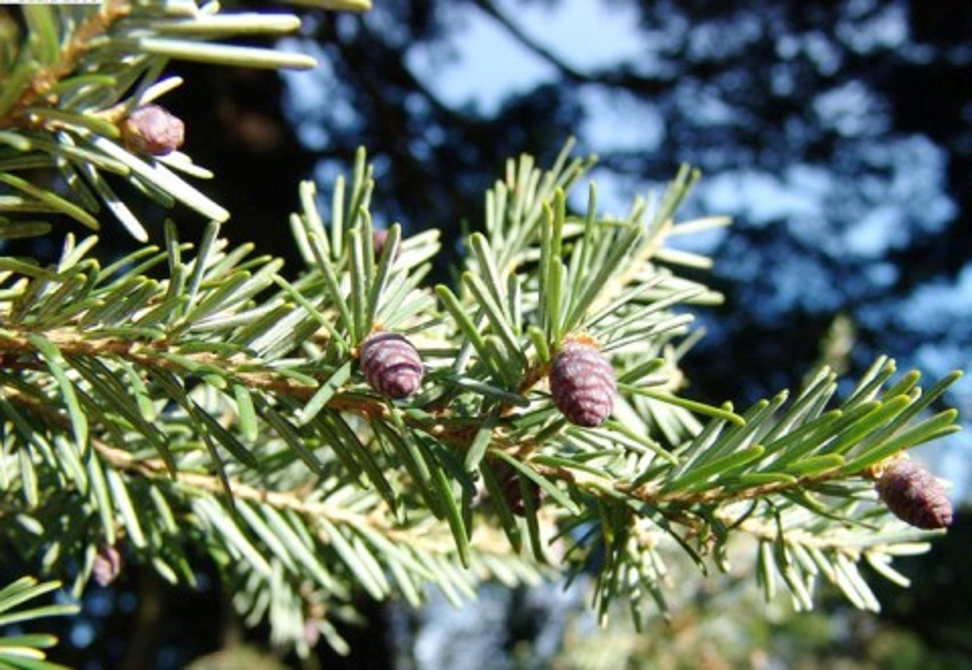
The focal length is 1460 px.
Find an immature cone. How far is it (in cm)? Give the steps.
Pixel: (582, 383)
Edges: (574, 343), (592, 426)
Size in the image = √((592 - 574)² + (426 - 343)²) = 85 px
Real size ≈ 1.1 cm
Depth = focal length × real size / size in the image = 1460 × 1.1 / 85 = 18.9 cm
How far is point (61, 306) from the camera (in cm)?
20.8
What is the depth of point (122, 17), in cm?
17.1
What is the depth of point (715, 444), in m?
0.213
